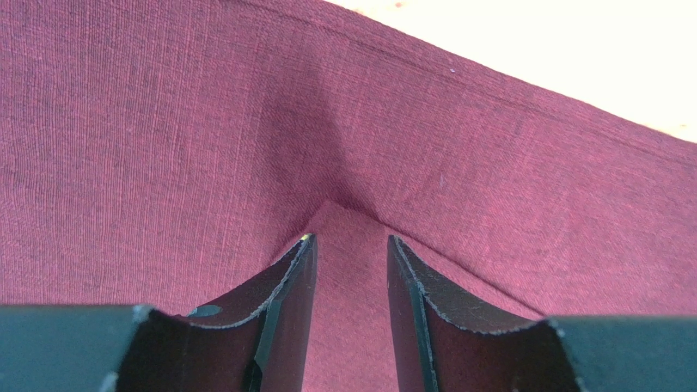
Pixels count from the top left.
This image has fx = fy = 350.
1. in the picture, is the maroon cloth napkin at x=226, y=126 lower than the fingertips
No.
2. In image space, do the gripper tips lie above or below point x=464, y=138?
The gripper tips appear below point x=464, y=138 in the photo.
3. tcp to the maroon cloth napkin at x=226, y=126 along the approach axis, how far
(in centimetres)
3.0 cm ahead.
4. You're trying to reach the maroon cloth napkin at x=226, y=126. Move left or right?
The answer is left.
